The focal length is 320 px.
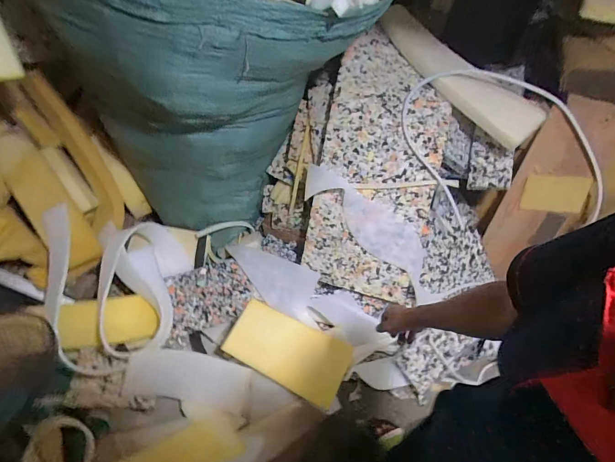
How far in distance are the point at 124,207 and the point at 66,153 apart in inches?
11.61

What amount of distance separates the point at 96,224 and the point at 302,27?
116.8 cm

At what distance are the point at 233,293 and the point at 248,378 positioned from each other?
330 mm

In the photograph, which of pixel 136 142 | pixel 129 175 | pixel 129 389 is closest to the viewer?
pixel 136 142

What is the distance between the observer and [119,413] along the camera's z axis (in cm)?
114.8

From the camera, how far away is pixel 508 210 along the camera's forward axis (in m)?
1.34

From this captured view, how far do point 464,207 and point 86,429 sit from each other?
5.648 feet

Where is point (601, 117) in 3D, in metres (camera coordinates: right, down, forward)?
(1.026, -0.397, 1.124)

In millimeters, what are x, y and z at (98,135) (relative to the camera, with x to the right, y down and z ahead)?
(-839, -383, 1293)

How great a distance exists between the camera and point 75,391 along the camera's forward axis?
114.1 centimetres

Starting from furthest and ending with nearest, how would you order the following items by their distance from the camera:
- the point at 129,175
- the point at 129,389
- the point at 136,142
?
the point at 129,175 > the point at 129,389 > the point at 136,142

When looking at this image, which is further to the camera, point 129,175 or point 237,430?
point 129,175

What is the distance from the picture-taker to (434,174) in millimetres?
1183

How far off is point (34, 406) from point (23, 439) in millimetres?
95

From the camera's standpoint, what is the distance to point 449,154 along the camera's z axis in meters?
1.23

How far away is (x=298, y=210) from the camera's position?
145.3 cm

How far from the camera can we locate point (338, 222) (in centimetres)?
125.4

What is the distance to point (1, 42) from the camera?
802 mm

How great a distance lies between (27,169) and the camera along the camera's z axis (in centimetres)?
121.6

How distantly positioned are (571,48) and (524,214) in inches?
23.61

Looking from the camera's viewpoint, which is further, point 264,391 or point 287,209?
point 287,209

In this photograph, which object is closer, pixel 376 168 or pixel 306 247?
pixel 376 168

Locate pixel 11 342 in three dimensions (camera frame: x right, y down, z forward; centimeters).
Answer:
(-94.6, 35.7, 102.9)
